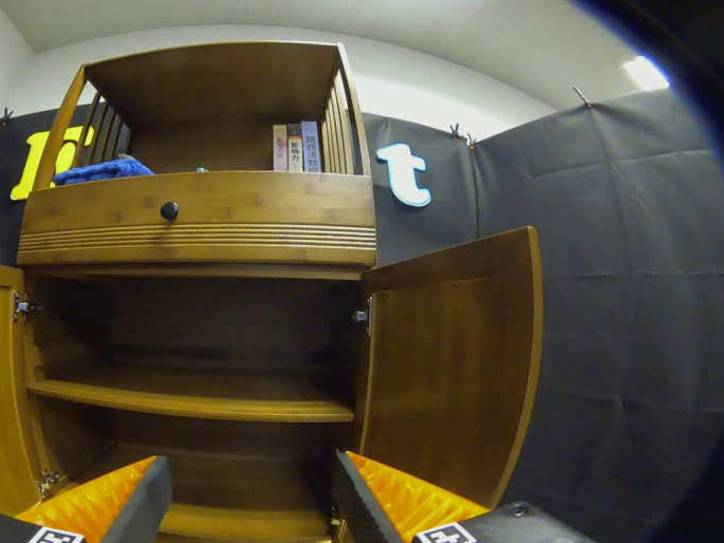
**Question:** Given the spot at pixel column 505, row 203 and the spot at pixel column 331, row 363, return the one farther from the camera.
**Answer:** the spot at pixel column 505, row 203

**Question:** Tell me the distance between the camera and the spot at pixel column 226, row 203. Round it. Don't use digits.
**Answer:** seventeen inches

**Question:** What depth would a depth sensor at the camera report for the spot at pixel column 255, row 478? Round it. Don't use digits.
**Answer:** twenty-five inches

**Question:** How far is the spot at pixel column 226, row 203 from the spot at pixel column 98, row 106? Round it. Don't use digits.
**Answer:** twenty-four inches

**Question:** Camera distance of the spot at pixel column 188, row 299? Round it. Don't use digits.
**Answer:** twenty-nine inches

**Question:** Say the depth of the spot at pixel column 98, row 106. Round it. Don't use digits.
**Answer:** twenty-two inches

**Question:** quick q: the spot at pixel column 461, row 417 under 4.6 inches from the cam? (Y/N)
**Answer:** N

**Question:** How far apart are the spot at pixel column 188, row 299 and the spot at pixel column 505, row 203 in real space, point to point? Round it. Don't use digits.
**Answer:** forty-five inches

